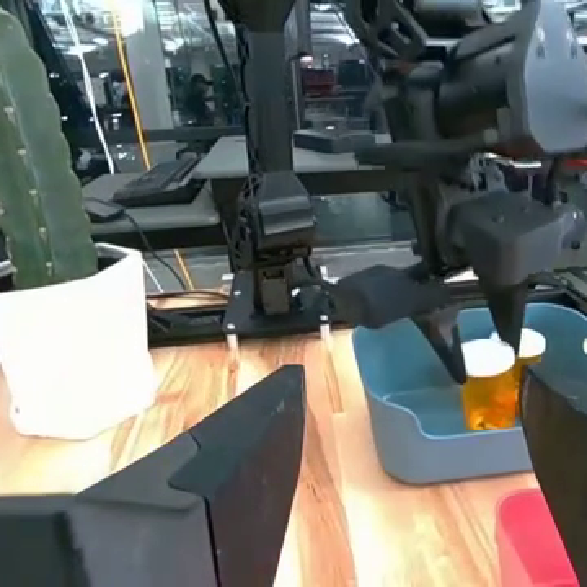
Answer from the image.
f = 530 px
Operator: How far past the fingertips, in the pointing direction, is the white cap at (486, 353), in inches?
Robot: Still 11.2 inches.
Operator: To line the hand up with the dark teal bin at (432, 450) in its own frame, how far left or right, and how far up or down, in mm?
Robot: The gripper should go 32 millimeters right and 175 millimeters down.
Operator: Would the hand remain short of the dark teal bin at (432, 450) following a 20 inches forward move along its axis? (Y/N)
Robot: N
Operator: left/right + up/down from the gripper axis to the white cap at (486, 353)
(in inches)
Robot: To center the white cap at (486, 353) on the tool axis, the gripper moves 3.2 inches right and 5.4 inches down.
